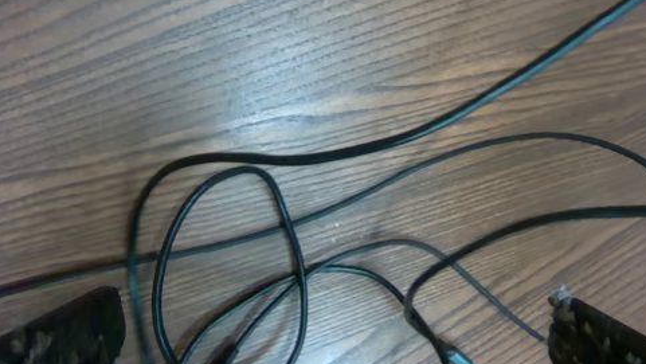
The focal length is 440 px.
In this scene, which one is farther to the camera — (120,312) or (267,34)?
(267,34)

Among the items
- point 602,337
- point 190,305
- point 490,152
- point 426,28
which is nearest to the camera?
point 602,337

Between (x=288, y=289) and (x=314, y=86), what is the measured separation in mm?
136

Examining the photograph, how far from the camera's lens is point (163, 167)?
271 mm

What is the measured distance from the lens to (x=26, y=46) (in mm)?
249

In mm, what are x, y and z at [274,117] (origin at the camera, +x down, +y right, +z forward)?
(-42, -31, 285)

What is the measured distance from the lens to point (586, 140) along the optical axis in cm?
34.8

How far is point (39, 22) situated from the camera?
24.9cm

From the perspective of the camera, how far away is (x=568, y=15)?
1.102ft

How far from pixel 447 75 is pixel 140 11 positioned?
0.21 metres

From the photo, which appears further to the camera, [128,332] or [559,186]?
[559,186]

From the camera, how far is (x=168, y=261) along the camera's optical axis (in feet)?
0.91

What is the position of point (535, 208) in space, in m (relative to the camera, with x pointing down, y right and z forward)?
(0.021, 0.169, 0.340)

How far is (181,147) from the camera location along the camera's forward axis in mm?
273

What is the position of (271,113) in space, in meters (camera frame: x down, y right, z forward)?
(-0.045, -0.033, 0.285)

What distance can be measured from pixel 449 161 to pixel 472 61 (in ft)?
0.26

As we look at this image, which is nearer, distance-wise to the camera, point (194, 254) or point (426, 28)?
point (194, 254)

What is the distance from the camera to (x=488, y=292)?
335 mm

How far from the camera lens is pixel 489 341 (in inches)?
13.33

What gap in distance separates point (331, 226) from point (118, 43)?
0.17 metres

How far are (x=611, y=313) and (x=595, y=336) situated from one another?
360 millimetres

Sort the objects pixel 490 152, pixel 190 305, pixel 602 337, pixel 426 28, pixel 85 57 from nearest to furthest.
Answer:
pixel 602 337, pixel 85 57, pixel 190 305, pixel 426 28, pixel 490 152

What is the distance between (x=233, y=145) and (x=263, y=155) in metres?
0.02
